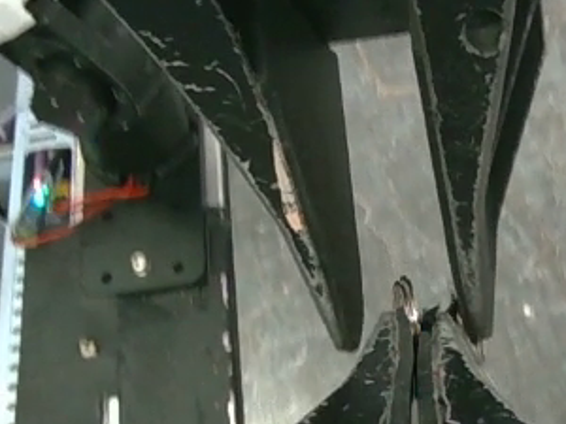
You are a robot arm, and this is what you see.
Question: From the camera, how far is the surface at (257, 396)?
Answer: About 0.440 m.

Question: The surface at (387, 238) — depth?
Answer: About 0.473 m.

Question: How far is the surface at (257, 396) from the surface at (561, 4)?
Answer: About 0.330 m.

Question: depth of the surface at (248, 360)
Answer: About 0.450 m.

